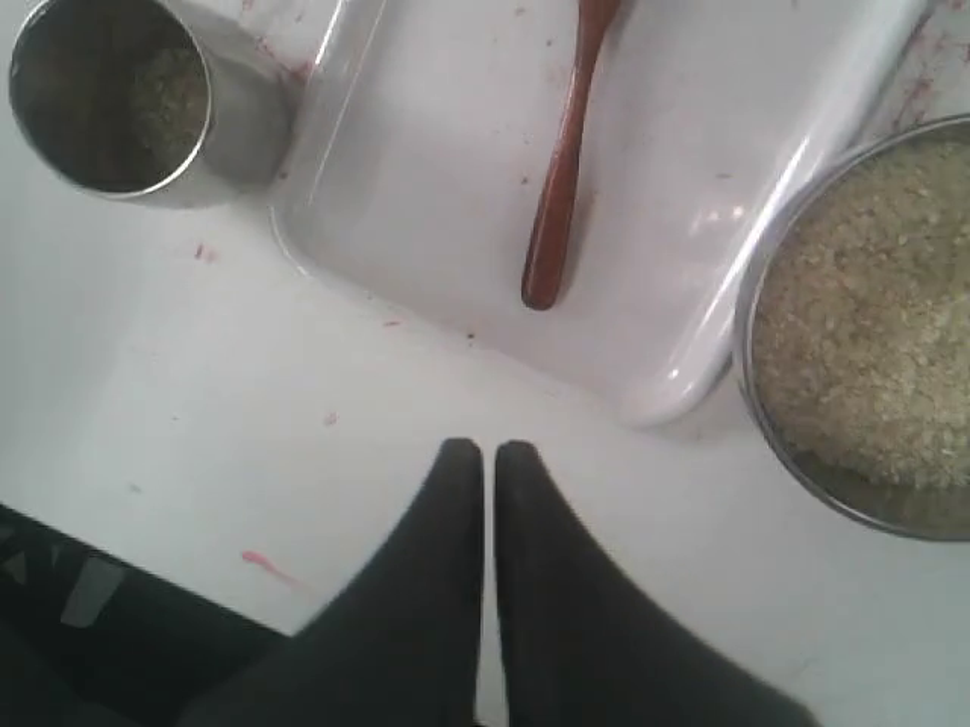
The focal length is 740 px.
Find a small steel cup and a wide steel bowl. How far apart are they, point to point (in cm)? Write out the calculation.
Small steel cup: at (129, 99), depth ≈ 27.8 cm
Wide steel bowl: at (755, 327), depth ≈ 25.3 cm
Gap across the image ≈ 23.8 cm
Depth gap = 27.8 - 25.3 = 2.5 cm
Distance = √(gap across the image² + depth gap²) = √(23.8² + 2.5²) = 23.9 cm
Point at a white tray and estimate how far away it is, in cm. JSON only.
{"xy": [441, 211], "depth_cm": 30.8}
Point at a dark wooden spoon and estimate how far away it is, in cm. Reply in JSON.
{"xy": [563, 167], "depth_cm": 29.6}
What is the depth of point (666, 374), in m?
0.30
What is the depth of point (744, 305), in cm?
25.7
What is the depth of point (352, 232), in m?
0.31
